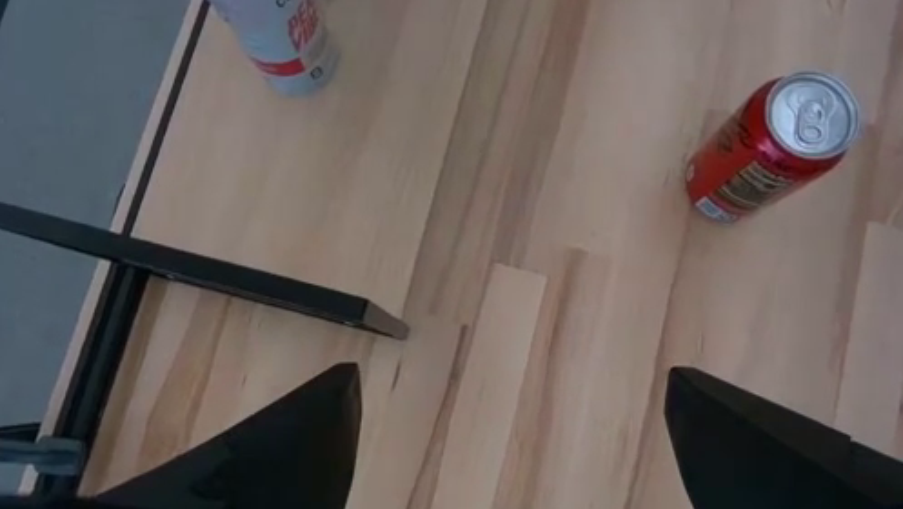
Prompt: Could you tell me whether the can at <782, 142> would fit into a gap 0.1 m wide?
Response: Yes

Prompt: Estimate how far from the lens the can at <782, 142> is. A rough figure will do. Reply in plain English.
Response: In camera coordinates, the can at <782, 142> has a depth of 0.33 m.

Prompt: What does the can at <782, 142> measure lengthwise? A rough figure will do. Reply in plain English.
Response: The physical length of the can at <782, 142> comes to roughly 0.12 m.

